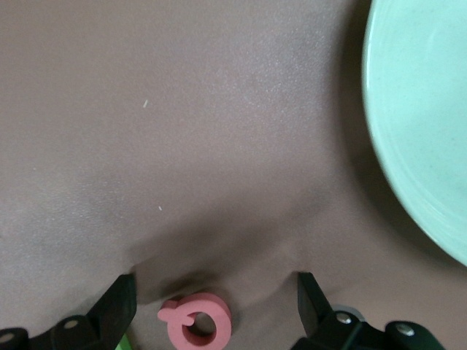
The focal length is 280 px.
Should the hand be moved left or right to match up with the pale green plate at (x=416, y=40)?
right

